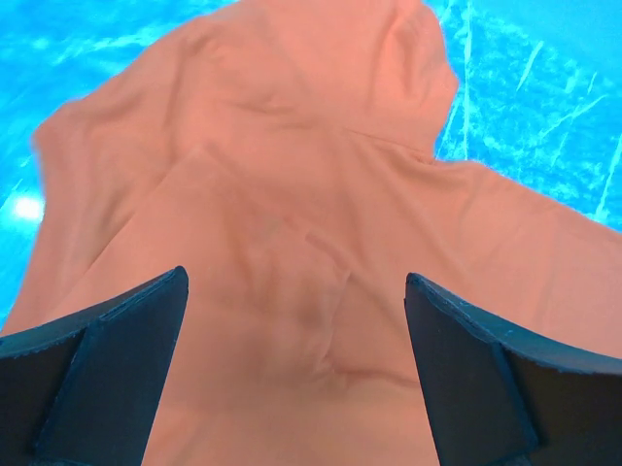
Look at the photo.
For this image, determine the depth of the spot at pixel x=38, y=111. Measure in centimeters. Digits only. 23.4
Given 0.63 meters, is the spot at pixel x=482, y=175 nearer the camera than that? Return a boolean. True
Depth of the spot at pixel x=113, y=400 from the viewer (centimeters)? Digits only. 9.5
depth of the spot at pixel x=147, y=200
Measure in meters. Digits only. 0.252
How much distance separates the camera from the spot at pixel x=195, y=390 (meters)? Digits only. 0.252
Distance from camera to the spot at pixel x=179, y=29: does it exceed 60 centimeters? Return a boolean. False
